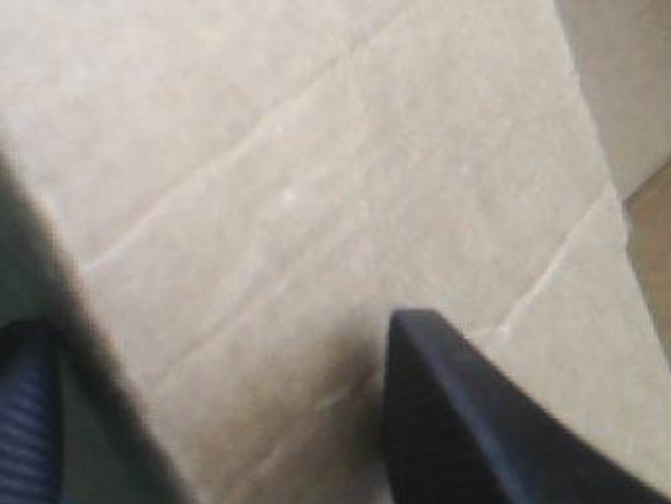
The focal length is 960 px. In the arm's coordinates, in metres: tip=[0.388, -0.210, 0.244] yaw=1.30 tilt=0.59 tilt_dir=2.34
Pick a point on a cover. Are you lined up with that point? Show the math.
Cover: at (242, 102)
Where the gripper would land: (226, 383)
Gap right in the image ≈ 0.001 m
Gap up in the image ≈ 0.034 m
Image right, in the arm's axes = (cos(yaw), sin(yaw)) = (cos(1.30), sin(1.30)) = (0.267, 0.964)
Image up, in the arm's axes = (-sin(yaw), cos(yaw)) = (-0.964, 0.267)
Move = gap right × image right + gap up × image up = 0.001 × (0.267, 0.964) + 0.034 × (-0.964, 0.267) = (-0.033, 0.010) m
Goal = tip + move = (0.388, -0.210) + (-0.033, 0.010) = (0.355, -0.200) m
Distance to move = √((-0.033)² + 0.010²) = 0.034 m
Lined up (within 0.02 m)? 0.034 ≥ 0.02, so no
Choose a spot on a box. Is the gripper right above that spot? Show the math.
Box: at (242, 4)
Where the gripper would land: (226, 383)
Gap right in the image ≈ 0.000 m
Gap up in the image ≈ 0.047 m
Image right, in the arm's axes = (cos(yaw), sin(yaw)) = (cos(1.30), sin(1.30)) = (0.267, 0.964)
Image up, in the arm's axes = (-sin(yaw), cos(yaw)) = (-0.964, 0.267)
Move = gap right × image right + gap up × image up = 0.000 × (0.267, 0.964) + 0.047 × (-0.964, 0.267) = (-0.045, 0.013) m
Goal = tip + move = (0.388, -0.210) + (-0.045, 0.013) = (0.343, -0.197) m
Distance to move = √((-0.045)² + 0.013²) = 0.047 m
Lined up (within 0.02 m)? 0.047 ≥ 0.02, so no
